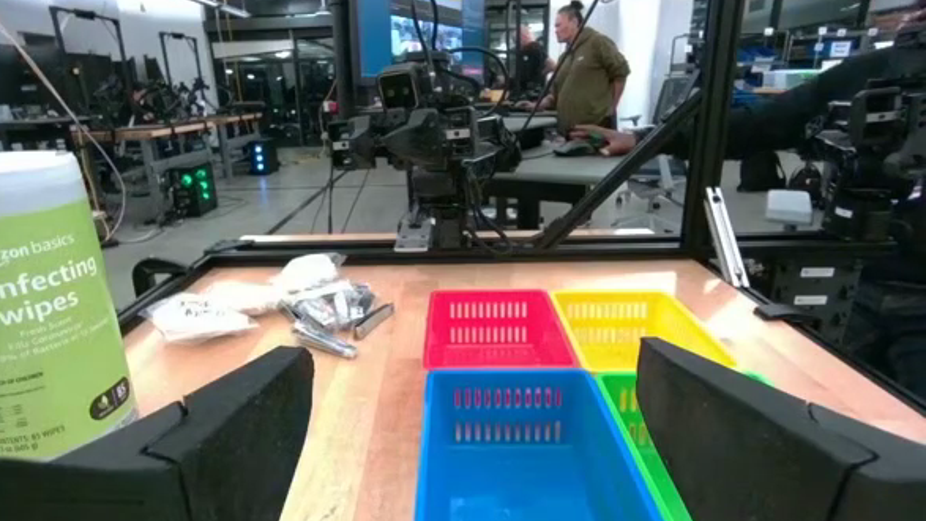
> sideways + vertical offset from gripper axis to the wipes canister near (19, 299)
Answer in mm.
270 to the left / 75 down
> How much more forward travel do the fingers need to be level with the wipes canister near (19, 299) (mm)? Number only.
198
